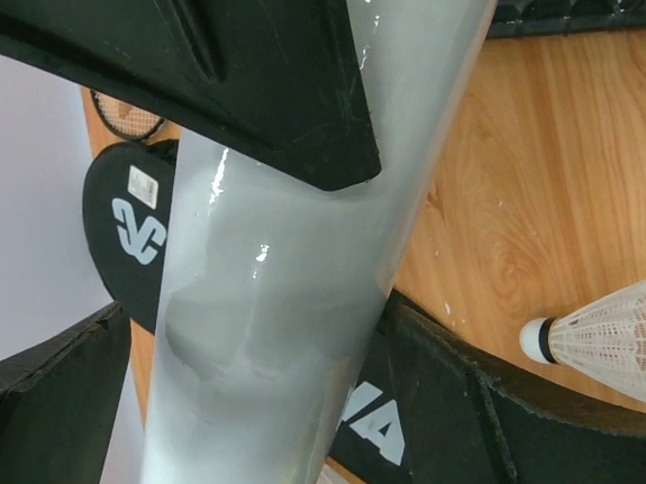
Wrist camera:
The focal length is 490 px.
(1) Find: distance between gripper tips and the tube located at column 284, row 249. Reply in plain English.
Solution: The tube located at column 284, row 249 sits 46 mm from the gripper's fingertips.
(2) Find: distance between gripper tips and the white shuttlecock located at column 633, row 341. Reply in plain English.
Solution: The white shuttlecock located at column 633, row 341 sits 178 mm from the gripper's fingertips.
